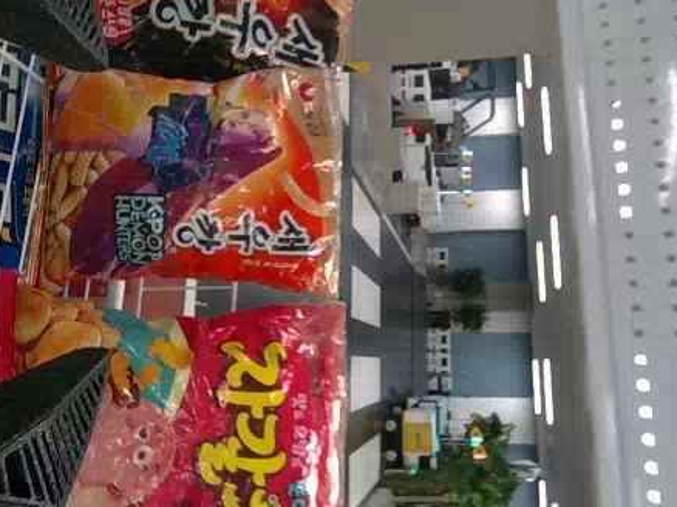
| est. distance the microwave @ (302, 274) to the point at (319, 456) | not in the image |
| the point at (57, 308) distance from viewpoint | 14.2 inches |
